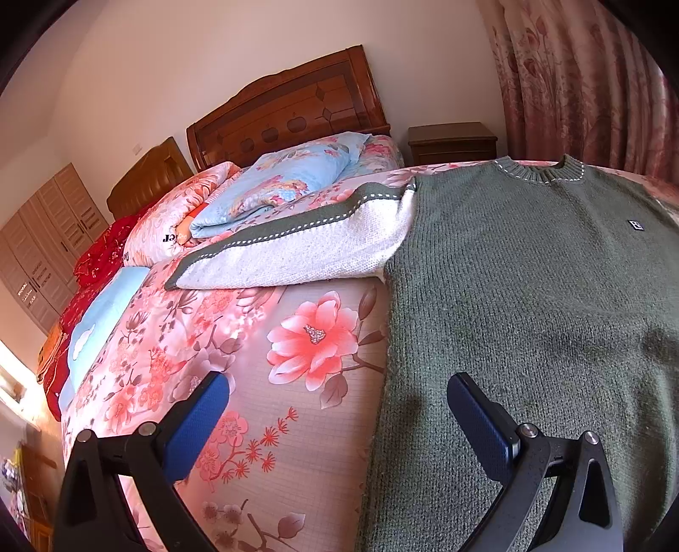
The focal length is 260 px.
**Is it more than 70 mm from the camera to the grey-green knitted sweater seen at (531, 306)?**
yes

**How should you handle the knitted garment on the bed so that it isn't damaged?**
Grip gently, without stretching the knit

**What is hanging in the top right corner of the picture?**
It is a pinkish patterned curtain.

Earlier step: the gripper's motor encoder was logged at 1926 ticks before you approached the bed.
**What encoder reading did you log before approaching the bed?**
1926 ticks

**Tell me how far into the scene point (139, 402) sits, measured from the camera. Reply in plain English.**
210 mm or so.

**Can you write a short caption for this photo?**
A green knitted sweater lies spread out on a floral bed, with two gripper jaws in the foreground.

